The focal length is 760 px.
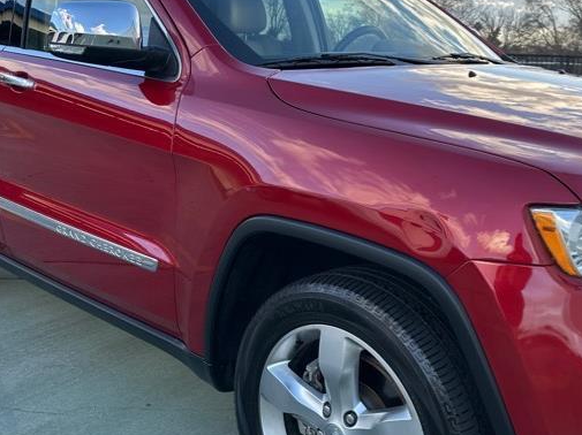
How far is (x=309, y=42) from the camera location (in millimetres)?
2765

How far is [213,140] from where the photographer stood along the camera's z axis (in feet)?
7.39

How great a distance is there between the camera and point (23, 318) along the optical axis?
13.6 ft

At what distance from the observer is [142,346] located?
12.3 feet

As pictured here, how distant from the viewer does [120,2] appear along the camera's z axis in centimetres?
244

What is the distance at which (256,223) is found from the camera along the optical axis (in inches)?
83.6

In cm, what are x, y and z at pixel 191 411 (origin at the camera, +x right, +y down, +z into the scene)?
(-40, 79, 313)

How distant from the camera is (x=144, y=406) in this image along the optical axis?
3.18m

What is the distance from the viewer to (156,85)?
249cm

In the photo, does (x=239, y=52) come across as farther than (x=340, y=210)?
Yes

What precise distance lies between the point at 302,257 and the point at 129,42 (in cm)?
86

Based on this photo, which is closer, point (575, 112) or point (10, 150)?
point (575, 112)

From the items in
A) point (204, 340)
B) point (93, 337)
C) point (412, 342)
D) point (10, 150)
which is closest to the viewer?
point (412, 342)

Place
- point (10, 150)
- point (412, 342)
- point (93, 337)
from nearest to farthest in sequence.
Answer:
1. point (412, 342)
2. point (10, 150)
3. point (93, 337)

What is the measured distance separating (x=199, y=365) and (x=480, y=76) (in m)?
1.34

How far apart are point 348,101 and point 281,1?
1.01 meters

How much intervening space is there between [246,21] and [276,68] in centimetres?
32

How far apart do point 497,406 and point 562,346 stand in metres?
0.22

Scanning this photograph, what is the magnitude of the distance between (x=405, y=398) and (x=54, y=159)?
1.71 meters

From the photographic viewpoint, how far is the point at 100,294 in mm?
2895

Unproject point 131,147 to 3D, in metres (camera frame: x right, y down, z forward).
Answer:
(-0.52, -0.23, 2.54)

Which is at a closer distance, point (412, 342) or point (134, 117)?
point (412, 342)

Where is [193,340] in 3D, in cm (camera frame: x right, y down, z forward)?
(-31, 39, 248)
